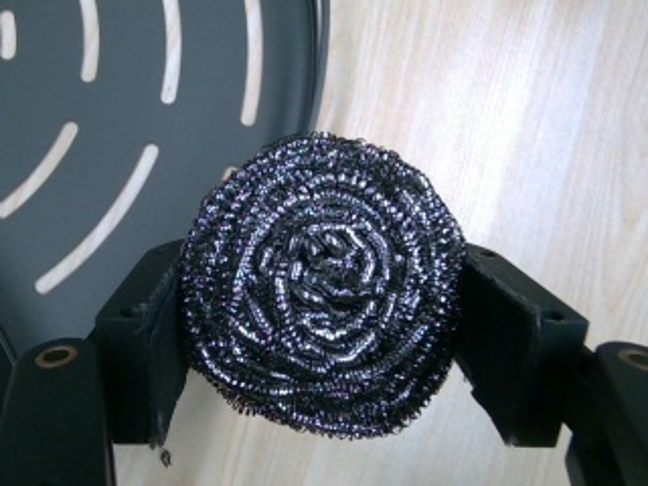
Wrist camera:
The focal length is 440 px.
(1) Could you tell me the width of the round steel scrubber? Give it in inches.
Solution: 2.1 inches.
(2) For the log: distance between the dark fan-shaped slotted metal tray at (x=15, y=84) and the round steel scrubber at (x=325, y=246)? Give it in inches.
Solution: 8.1 inches.
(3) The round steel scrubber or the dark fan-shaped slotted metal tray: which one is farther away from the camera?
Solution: The dark fan-shaped slotted metal tray.
